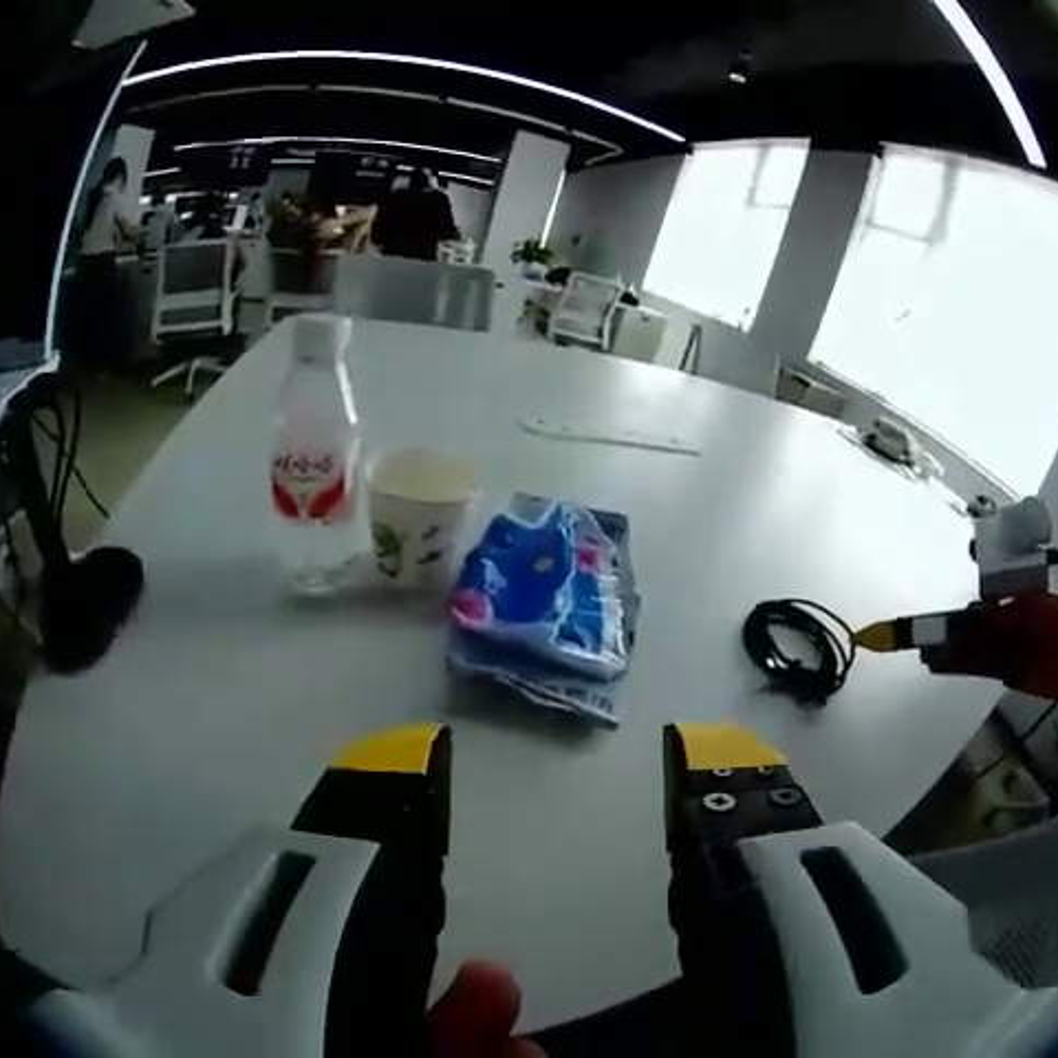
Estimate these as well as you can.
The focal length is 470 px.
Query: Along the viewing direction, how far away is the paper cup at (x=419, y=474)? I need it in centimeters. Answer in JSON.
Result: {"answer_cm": 29.8}
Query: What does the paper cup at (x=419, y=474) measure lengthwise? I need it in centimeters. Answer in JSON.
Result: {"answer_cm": 9.1}
